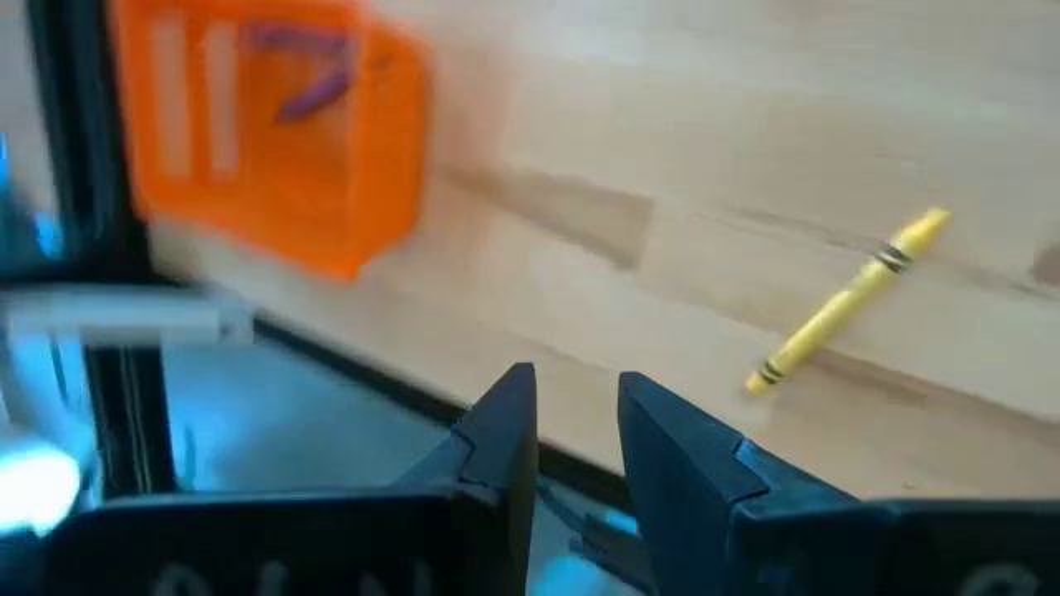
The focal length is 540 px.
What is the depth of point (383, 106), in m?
0.220
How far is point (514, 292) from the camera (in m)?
0.262
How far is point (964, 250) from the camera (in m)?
0.179
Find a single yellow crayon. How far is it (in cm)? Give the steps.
Position in the image: (848, 302)
Endpoints: (753, 394), (945, 209)
Apparent span = √((945 - 753)² + (394 - 209)²) = 267 px
True span ≈ 9.5 cm
Depth = focal length × true span / apparent span = 540 × 9.5 / 267 = 19.2 cm
